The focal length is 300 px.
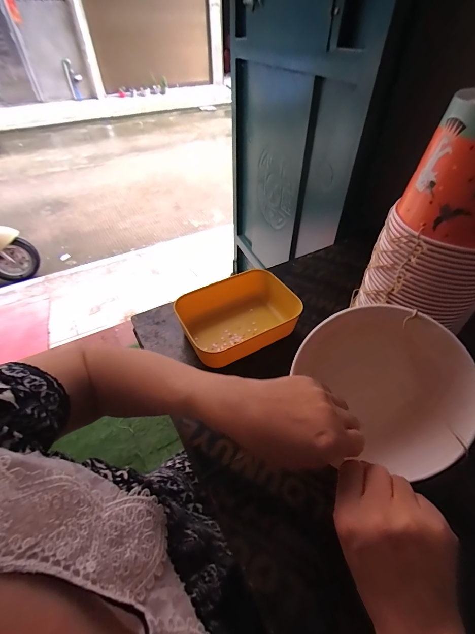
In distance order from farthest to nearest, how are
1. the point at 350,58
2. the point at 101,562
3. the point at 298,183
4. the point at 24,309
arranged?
the point at 24,309
the point at 298,183
the point at 350,58
the point at 101,562

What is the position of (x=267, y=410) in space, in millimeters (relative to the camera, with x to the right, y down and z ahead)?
(25, 78, 246)

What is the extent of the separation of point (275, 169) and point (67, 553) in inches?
40.30

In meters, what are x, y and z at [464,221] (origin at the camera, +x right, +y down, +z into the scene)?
(0.264, -0.111, 0.344)

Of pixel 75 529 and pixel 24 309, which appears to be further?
pixel 24 309

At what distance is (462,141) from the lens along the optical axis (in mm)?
317

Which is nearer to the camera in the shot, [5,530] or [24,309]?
[5,530]

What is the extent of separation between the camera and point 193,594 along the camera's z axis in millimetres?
244

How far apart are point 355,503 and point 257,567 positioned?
0.143m

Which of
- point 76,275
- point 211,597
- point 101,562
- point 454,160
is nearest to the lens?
point 101,562

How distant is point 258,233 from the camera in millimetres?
1444

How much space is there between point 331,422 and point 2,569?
22.5cm

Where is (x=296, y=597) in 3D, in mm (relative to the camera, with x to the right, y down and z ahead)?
(56, 267, 281)

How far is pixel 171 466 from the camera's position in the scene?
0.625 meters

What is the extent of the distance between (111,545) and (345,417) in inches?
8.22

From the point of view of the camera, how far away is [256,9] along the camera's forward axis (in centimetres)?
81.6

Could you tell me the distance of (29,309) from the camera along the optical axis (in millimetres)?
2319

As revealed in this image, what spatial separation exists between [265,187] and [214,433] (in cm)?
90.0

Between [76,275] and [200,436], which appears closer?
[200,436]

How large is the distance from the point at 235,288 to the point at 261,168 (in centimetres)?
69.0

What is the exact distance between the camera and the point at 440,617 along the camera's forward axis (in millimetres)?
199

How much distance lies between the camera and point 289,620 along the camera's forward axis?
0.274m

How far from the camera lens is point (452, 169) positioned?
329mm
